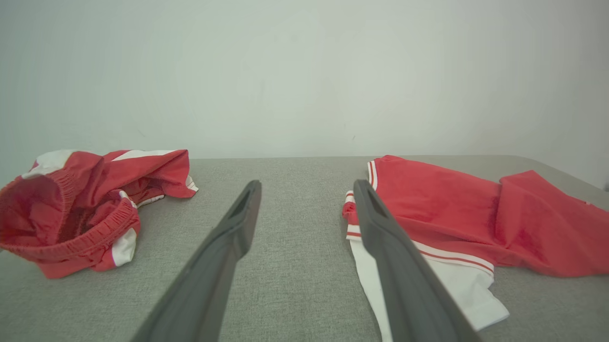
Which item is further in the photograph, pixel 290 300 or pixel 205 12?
pixel 205 12

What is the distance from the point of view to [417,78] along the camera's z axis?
2.057 ft

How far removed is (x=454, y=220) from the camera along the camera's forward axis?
29.5 cm

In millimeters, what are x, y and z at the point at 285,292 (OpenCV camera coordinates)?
(-20, 104, 213)

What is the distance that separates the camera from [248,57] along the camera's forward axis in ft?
1.787

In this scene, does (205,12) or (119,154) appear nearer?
(119,154)

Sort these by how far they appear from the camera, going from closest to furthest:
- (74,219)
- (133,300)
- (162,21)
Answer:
1. (133,300)
2. (74,219)
3. (162,21)

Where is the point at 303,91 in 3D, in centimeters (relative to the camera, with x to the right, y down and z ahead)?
(-0.9, -23.7, 59.7)

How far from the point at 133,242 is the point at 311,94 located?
1.673ft

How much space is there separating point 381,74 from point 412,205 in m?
0.446

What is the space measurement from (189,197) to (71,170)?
0.435 feet

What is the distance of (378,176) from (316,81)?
34.3cm

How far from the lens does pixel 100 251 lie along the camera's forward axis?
0.211 meters

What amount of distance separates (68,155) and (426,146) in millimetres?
806

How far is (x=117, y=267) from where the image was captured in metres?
0.227

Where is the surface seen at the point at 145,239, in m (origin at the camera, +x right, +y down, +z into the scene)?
(-0.187, 0.067, 0.260)

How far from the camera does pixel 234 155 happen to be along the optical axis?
64.2 centimetres

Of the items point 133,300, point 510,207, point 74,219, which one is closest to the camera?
point 133,300

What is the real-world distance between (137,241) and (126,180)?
0.073 m

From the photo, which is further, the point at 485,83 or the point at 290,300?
the point at 485,83

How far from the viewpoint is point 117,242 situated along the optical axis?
223 millimetres

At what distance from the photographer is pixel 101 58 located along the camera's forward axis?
497mm

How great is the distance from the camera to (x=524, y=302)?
213mm
